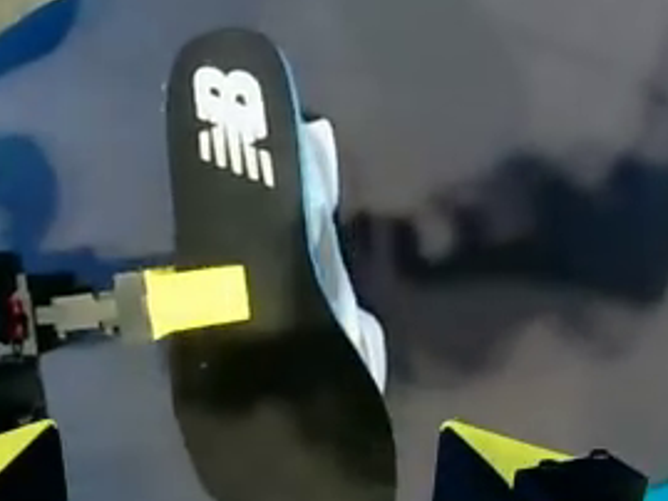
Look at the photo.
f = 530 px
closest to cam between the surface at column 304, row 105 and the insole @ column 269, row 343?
The nearer one is the insole @ column 269, row 343.
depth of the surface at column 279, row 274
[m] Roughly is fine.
0.21 meters or so.
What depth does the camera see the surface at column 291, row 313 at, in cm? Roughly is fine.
21 centimeters.
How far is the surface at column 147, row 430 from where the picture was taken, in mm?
463 millimeters or so.
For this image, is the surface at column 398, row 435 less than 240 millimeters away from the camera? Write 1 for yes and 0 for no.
0
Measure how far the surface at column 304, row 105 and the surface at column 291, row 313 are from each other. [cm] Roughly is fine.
Just about 27 centimeters.
